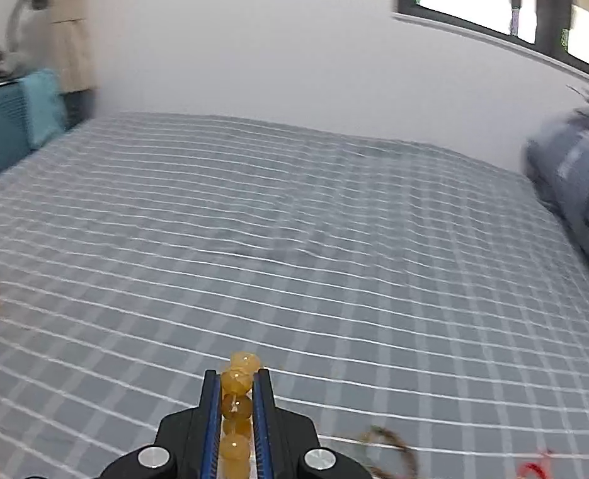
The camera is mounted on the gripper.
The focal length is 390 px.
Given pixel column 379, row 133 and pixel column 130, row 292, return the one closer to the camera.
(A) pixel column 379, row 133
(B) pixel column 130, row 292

B

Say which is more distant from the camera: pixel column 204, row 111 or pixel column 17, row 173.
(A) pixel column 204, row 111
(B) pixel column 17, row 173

A

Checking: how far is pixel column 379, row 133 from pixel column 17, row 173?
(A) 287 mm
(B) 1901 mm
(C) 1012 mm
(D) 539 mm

C

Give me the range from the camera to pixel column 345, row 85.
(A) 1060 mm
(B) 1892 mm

A

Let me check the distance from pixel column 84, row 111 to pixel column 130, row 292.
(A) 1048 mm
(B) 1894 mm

A

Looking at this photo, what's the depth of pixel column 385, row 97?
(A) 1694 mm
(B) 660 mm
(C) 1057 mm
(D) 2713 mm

C

